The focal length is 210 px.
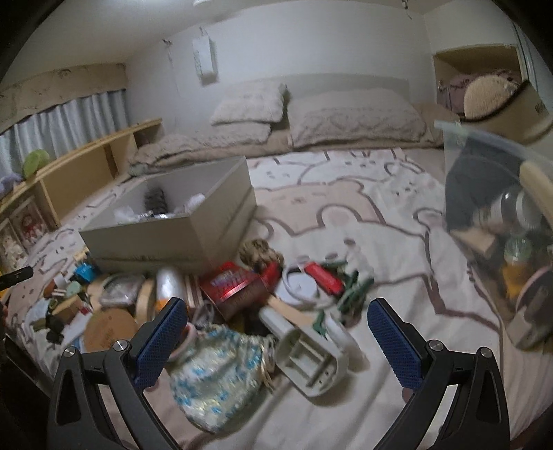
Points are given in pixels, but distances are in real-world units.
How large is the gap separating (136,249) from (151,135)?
4.924ft

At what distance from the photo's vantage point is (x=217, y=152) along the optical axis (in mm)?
928

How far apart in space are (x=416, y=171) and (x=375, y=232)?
379 millimetres

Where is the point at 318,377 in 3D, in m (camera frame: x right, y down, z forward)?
(0.033, 0.118, 0.151)

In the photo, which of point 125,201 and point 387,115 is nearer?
point 125,201

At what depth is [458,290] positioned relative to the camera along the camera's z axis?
202mm

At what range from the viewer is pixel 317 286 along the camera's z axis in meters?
0.256

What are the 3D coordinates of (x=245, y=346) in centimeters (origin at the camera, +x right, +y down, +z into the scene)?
(-3.1, 10.1, 17.9)

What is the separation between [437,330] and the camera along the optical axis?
0.167 metres

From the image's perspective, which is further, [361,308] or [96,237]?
[96,237]

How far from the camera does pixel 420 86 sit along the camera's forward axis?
90.5 centimetres

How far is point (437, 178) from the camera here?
479mm

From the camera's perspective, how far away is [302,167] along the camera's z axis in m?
0.690

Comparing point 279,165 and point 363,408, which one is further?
point 279,165

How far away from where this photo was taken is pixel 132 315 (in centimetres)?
24.0

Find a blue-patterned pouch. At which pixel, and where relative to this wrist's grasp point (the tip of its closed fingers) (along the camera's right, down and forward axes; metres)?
[218,367], offset (-0.059, 0.087, 0.042)

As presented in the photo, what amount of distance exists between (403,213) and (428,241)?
0.098 m

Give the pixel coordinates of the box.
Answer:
(166, 235)

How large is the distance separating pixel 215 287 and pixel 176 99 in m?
1.538
